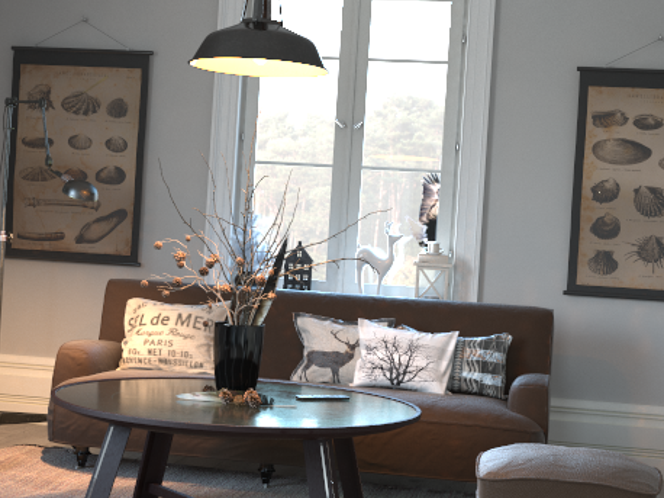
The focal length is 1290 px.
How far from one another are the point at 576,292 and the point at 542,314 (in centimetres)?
56

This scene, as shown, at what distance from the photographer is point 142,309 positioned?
6.03 m

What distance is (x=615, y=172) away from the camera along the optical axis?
6344 mm

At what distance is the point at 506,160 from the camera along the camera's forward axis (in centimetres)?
648

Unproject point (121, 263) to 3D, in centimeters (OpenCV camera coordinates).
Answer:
(-111, 8, 678)

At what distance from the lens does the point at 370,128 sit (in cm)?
665

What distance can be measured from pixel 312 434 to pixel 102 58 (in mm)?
3423

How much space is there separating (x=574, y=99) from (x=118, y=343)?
2.55 metres

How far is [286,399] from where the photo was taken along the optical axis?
4.65 m

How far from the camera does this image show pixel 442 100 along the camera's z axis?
6.58 meters

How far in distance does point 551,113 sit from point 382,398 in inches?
86.9

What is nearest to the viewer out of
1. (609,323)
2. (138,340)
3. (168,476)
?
(168,476)

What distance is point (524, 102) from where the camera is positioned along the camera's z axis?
6465 millimetres

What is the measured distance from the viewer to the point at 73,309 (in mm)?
6878

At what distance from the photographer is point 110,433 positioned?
13.9 ft

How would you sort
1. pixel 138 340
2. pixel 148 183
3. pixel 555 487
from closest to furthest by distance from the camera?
pixel 555 487
pixel 138 340
pixel 148 183

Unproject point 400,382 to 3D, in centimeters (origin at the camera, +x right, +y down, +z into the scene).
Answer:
(30, 58, 560)

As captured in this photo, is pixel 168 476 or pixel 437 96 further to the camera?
pixel 437 96

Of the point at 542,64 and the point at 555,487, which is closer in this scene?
the point at 555,487

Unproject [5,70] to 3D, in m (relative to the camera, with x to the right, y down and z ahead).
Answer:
(-1.77, -0.96, 6.95)

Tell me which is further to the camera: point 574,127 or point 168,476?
point 574,127

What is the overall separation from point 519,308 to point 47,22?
9.81ft

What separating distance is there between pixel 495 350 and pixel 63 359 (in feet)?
6.26
